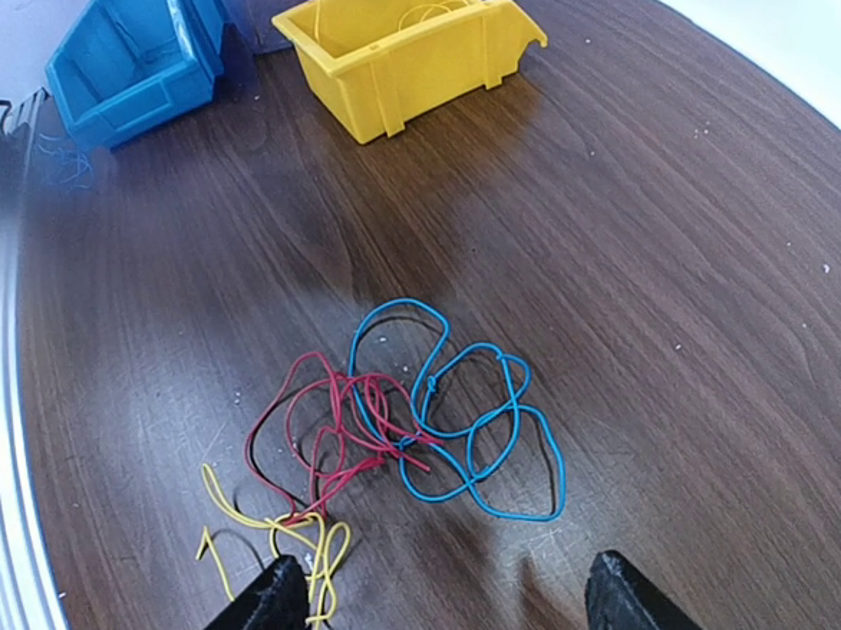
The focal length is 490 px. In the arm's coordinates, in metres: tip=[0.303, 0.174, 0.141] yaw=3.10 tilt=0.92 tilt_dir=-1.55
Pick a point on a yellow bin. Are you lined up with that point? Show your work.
Yellow bin: at (386, 49)
Going straight down, the gripper lands at: (473, 574)
Error right in the image ≈ -0.037 m
Error up in the image ≈ 0.286 m
Image right, in the arm's axes = (cos(yaw), sin(yaw)) = (cos(3.10), sin(3.10)) = (-0.999, 0.042)
Image up, in the arm's axes = (-sin(yaw), cos(yaw)) = (-0.042, -0.999)
Move = error right * image right + error up * image up = -0.037 * (-0.999, 0.042) + 0.286 * (-0.042, -0.999) = (0.025, -0.287) m
New position = tip + move = (0.303, 0.174) + (0.025, -0.287) = (0.328, -0.113) m
Distance to move = sqrt(0.025^2 + (-0.287)^2) = 0.288 m
Lined up (within 0.02 m)? 0.288 >= 0.02, so no
